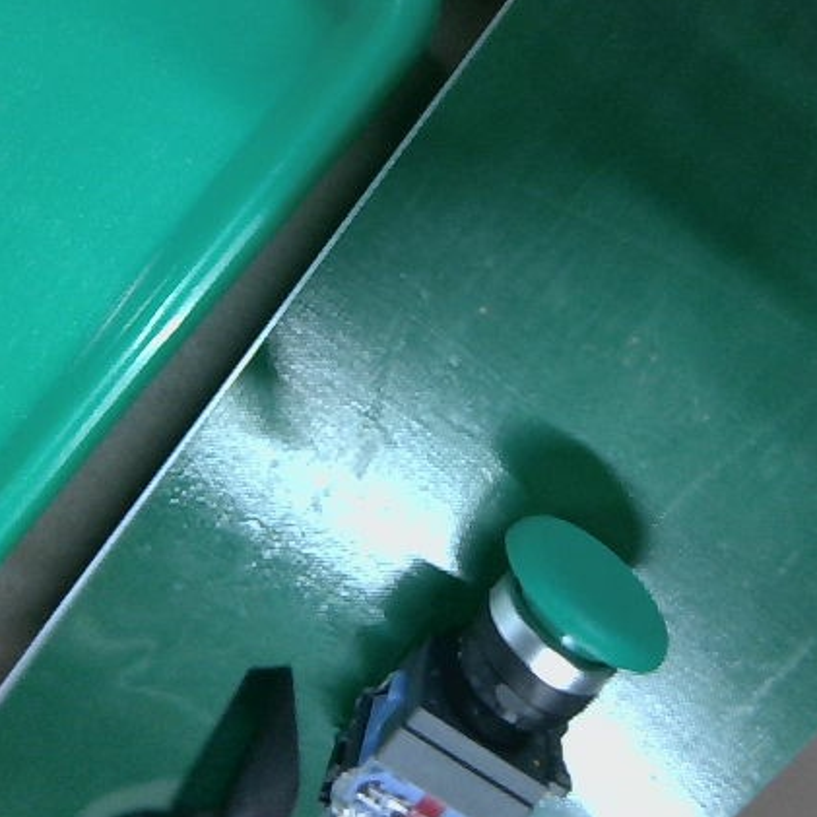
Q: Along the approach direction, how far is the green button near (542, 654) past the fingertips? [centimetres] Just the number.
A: 1.0
